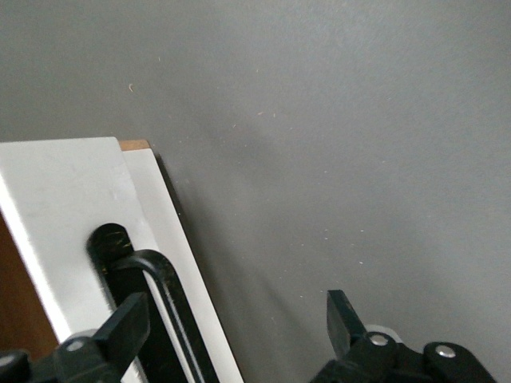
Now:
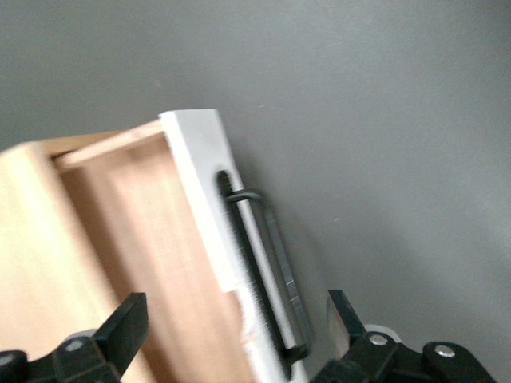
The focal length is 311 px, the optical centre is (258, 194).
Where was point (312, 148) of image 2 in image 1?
[326, 167]
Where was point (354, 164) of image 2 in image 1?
[384, 190]
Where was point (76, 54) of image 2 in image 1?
[36, 56]
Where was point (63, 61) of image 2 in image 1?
[22, 64]
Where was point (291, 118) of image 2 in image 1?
[297, 129]
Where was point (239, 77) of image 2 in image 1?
[230, 78]
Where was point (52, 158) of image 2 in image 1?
out of view
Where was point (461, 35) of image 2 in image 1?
out of view
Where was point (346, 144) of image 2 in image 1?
[371, 163]
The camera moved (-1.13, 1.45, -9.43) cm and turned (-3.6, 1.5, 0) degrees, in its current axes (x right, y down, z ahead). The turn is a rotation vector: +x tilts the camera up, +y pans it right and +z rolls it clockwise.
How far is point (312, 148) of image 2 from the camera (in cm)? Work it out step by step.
Same point in image 1: (326, 167)
Lens distortion: small
With the camera's turn undone = (326, 167) rotated by (3.6, -1.5, 0) degrees = (318, 147)
Parallax in x = 318 - 312 = 6 px, too small to triangulate
Depth by eye ≈ 38.2 cm
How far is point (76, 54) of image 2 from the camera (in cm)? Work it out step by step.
Same point in image 1: (36, 56)
Lens distortion: small
With the camera's turn undone = (36, 56) rotated by (3.6, -1.5, 0) degrees = (16, 29)
Parallax in x = 16 - 76 = -60 px
Pixels from centre = 16 - 258 = -242 px
Depth = (focal length · move right - pixels from centre · move ahead) / parallax = (311 · (-1.13) - (-242) · (-9.43)) / (-60) = (-351.43 - 2282.06) / (-60) = -2633.49 / (-60) = 43.9 cm
